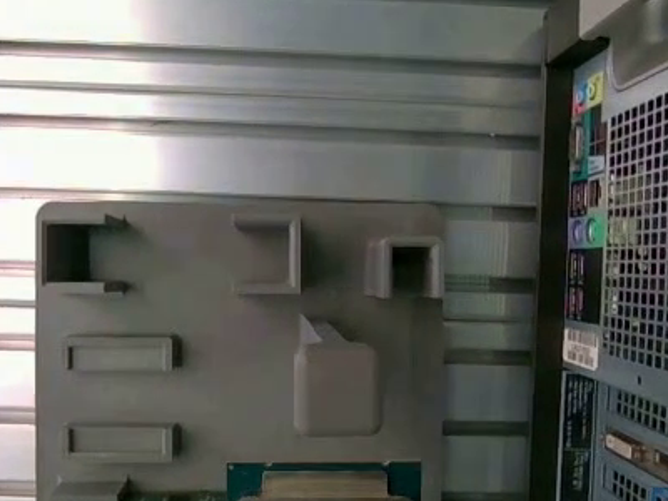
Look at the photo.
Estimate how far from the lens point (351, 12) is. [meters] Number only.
0.37
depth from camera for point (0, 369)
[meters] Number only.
0.35
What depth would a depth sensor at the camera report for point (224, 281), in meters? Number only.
0.35
